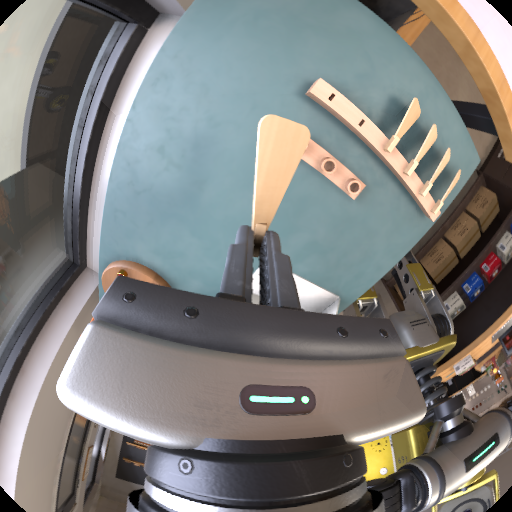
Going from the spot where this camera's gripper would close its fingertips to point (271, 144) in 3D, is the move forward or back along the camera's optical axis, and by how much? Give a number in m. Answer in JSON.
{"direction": "back", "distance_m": 0.045}

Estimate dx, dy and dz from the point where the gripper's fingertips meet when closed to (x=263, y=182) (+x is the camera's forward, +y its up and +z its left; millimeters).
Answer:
(-32, 33, -4)

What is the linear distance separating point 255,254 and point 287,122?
0.302 feet

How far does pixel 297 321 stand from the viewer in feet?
0.212

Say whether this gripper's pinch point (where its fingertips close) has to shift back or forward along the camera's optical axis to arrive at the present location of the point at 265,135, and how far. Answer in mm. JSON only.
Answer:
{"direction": "back", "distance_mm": 50}

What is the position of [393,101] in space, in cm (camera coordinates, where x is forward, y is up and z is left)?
(19.0, 22.0, -19.6)

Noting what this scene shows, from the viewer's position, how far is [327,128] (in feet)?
0.753

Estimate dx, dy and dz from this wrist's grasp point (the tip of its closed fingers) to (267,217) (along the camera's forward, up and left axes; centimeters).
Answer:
(-1.3, 1.4, -0.7)

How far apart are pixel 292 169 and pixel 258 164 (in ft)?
0.085

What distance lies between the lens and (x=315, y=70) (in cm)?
18.1

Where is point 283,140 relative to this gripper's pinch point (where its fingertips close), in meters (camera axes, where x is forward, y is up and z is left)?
(-0.044, 0.056, -0.016)

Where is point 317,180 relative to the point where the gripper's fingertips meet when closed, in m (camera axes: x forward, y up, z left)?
(0.123, 0.096, -0.088)

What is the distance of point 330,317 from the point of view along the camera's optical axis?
69mm

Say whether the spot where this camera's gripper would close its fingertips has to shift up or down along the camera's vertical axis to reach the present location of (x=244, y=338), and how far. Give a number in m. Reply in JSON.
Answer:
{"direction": "down", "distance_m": 0.035}

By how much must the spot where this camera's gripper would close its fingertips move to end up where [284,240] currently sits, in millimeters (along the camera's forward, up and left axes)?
(185, 13, -46)

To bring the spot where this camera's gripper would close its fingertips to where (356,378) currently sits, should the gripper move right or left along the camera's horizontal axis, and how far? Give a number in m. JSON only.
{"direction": "right", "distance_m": 0.029}

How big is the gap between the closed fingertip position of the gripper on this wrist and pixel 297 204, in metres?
0.172

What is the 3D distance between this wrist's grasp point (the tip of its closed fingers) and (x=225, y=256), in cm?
21.4

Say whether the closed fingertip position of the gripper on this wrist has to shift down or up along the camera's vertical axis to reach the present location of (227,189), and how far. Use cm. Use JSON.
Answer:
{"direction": "up", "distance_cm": 8.4}
